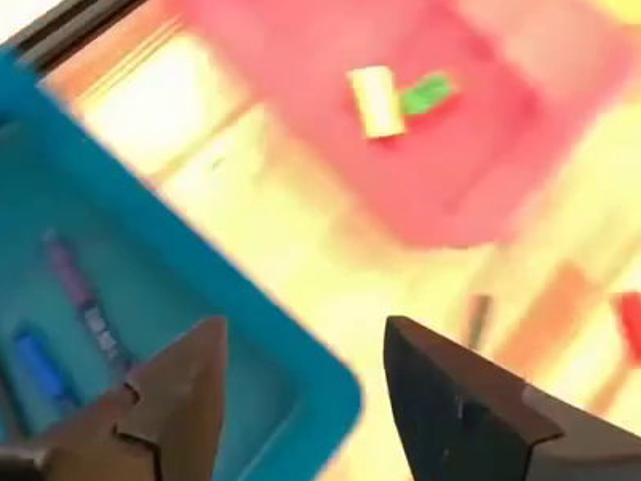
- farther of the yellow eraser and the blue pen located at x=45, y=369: the yellow eraser
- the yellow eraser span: 2.0 inches
